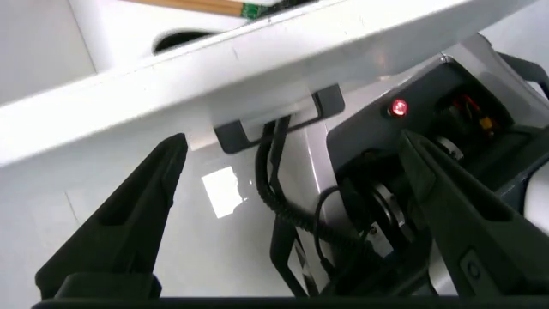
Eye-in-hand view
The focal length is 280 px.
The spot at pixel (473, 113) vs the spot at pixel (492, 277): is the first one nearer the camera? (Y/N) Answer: N.
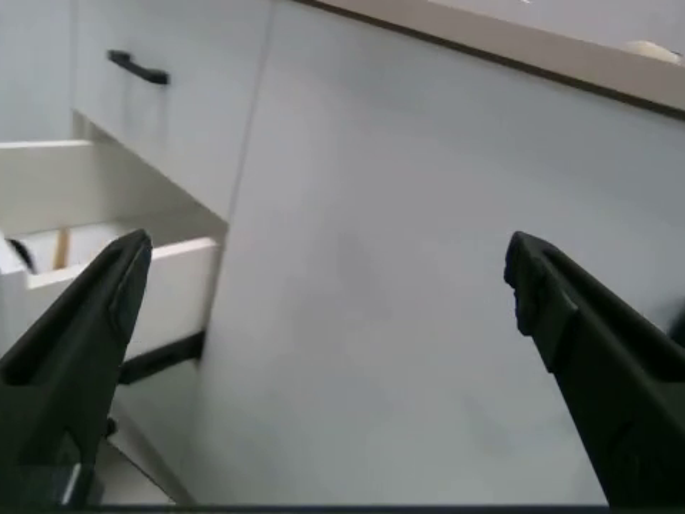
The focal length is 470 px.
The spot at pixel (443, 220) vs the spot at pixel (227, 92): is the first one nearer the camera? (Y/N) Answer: Y.
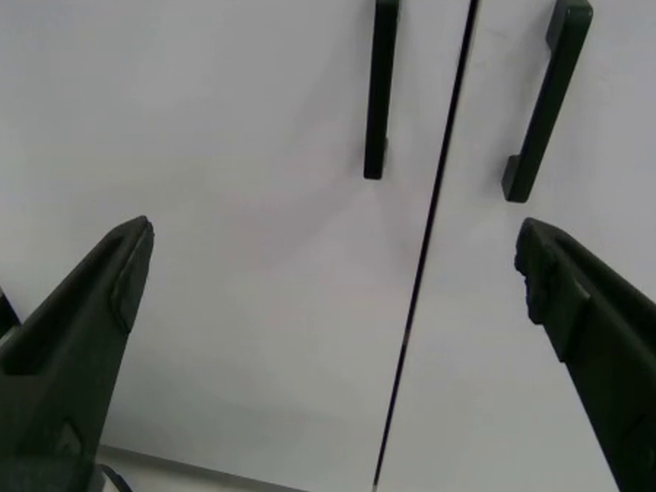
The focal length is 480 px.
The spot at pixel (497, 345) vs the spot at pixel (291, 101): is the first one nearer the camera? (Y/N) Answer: N.
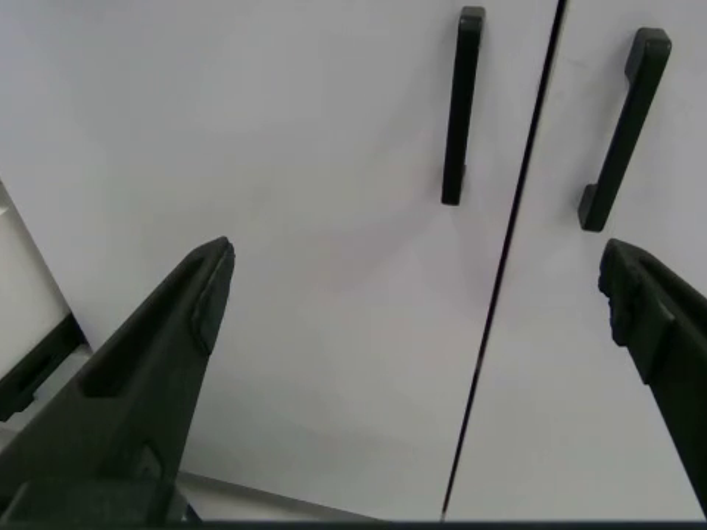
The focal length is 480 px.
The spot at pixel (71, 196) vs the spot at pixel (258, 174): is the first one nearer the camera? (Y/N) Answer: N.
